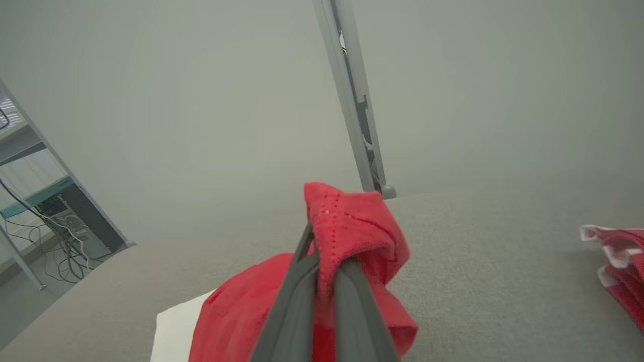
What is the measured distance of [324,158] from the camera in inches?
27.70

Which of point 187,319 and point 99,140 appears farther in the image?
point 99,140

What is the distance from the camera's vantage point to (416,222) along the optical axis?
0.35m

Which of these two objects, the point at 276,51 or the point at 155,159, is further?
the point at 155,159

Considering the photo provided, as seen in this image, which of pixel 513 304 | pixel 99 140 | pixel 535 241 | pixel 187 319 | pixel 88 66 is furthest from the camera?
pixel 99 140

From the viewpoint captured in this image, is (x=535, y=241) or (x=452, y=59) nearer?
(x=535, y=241)

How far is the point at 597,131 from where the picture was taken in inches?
21.57

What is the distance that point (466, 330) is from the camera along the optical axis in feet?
0.68

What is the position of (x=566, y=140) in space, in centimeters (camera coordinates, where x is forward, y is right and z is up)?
(57.2, 58.6, 14.6)

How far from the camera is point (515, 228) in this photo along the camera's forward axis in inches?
11.33

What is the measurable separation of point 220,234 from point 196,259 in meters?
0.08

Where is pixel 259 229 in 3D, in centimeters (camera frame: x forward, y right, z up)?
(47.9, -12.0, -5.4)

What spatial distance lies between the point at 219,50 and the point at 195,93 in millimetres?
133

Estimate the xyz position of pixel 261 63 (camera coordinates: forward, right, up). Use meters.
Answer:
(0.603, -0.148, 0.337)

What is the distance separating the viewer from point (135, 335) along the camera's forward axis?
318 millimetres

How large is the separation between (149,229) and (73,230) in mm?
828

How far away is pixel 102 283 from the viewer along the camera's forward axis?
48.3cm

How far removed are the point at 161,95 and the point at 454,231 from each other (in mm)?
780

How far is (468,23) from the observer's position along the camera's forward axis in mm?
499

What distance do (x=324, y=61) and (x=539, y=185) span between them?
19.43 inches

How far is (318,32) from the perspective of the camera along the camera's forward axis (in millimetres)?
556

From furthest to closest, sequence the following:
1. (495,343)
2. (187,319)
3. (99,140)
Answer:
(99,140)
(187,319)
(495,343)

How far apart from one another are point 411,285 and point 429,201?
0.602ft
